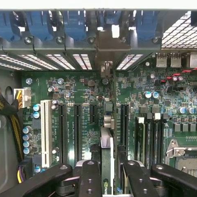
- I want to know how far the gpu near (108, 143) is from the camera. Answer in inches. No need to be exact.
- 5 inches from the camera.
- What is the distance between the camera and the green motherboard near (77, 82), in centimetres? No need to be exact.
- Looks like 21 centimetres.
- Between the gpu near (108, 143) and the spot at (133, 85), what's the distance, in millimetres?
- That's roughly 104 millimetres.
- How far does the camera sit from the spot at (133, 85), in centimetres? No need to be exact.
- 21 centimetres from the camera.
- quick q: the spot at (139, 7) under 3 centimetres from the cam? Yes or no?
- No.
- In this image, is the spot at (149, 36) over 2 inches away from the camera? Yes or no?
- Yes.
